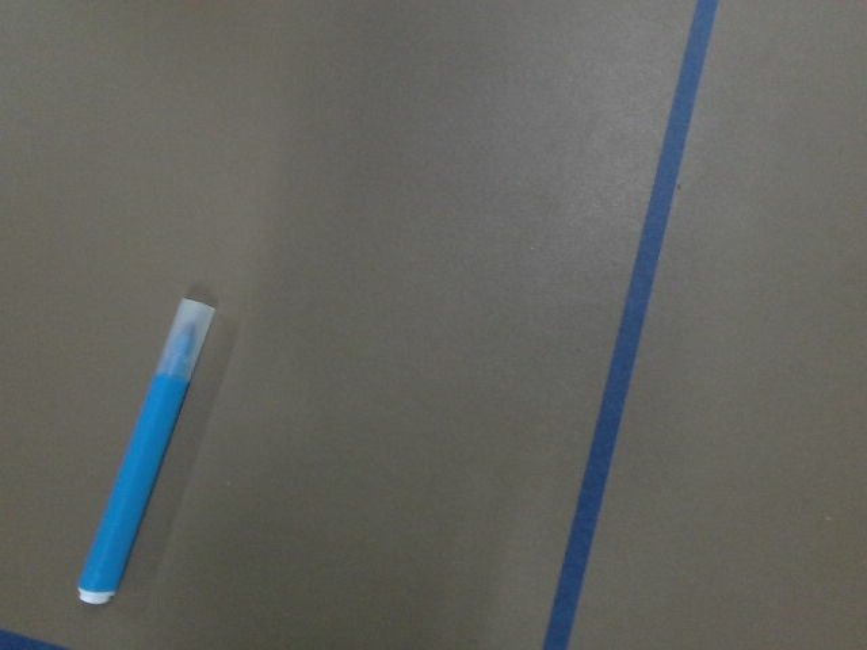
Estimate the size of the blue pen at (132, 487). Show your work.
Real size ≈ 13.2 cm
Edge pixels: (92, 603), (197, 302)
Apparent size = √((197 - 92)² + (603 - 302)²) = 319 px
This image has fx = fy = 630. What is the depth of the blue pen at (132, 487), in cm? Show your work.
Depth = focal length × real size / apparent size = 630 × 13.2 / 319 = 26.1 cm
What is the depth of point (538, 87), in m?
0.304
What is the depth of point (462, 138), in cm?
30.0
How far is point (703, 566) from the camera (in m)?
0.266
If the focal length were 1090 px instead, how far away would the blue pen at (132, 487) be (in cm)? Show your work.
Depth = focal length × real size / apparent size = 1090 × 13.2 / 319 = 45.1 cm
